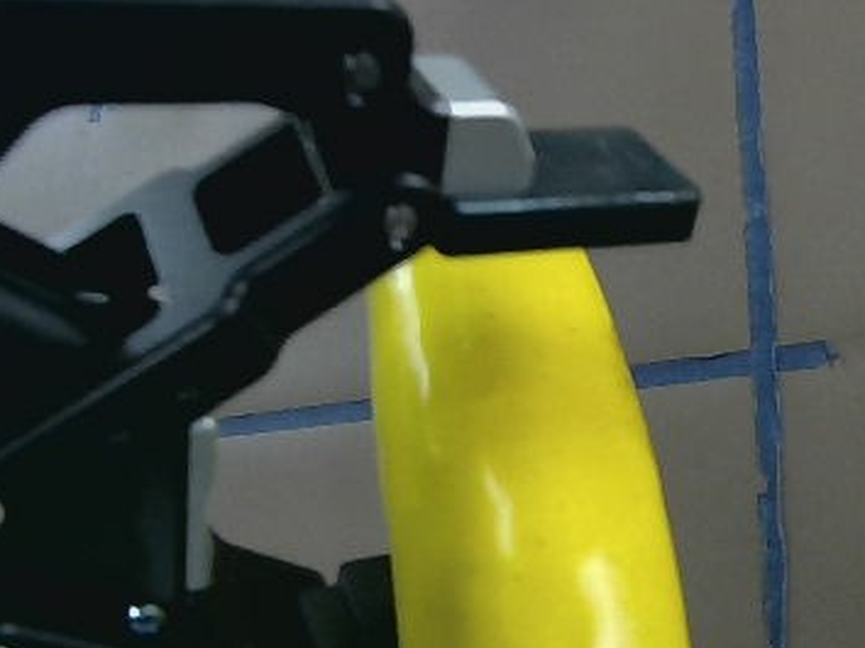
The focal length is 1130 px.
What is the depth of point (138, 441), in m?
0.134
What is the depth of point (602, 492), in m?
0.140
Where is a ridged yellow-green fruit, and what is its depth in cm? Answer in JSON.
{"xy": [538, 590], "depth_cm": 13.2}
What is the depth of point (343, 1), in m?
0.117
